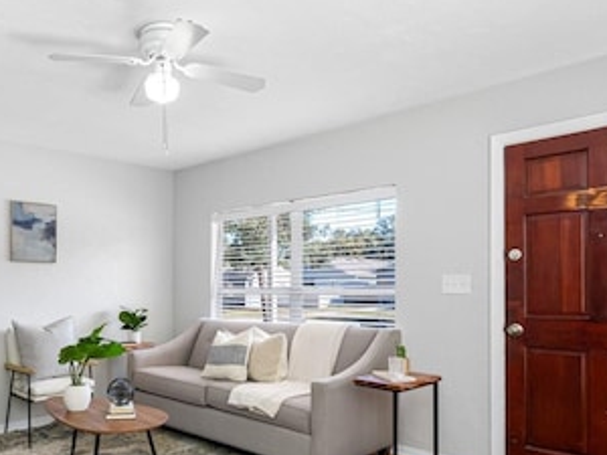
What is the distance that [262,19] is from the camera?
269 centimetres

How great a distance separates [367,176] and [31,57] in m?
2.56

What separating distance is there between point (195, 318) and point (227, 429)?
1.90 m

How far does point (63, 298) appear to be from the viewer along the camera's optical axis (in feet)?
14.8

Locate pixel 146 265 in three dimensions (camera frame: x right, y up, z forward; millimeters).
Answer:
(-1639, -397, 5376)

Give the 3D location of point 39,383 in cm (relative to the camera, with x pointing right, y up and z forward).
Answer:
(-205, -121, 377)

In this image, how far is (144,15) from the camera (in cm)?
250

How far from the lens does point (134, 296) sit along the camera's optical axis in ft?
17.1

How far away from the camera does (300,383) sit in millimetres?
4000

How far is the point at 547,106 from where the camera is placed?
3.73 meters

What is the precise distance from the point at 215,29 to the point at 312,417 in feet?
7.36

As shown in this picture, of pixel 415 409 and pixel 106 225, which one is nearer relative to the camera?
pixel 415 409

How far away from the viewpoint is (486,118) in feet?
12.9

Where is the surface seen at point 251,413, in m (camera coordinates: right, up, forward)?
(-0.36, -1.27, 3.56)

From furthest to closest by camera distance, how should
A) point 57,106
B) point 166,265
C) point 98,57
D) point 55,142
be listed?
1. point 166,265
2. point 55,142
3. point 57,106
4. point 98,57

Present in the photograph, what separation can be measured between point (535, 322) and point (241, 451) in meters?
2.08

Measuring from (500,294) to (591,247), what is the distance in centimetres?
53

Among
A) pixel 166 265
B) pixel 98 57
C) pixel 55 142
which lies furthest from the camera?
pixel 166 265

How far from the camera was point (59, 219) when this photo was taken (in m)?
4.58

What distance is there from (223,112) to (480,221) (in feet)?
6.18

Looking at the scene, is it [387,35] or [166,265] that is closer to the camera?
[387,35]

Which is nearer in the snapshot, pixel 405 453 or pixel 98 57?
pixel 98 57

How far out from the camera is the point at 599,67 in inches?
141
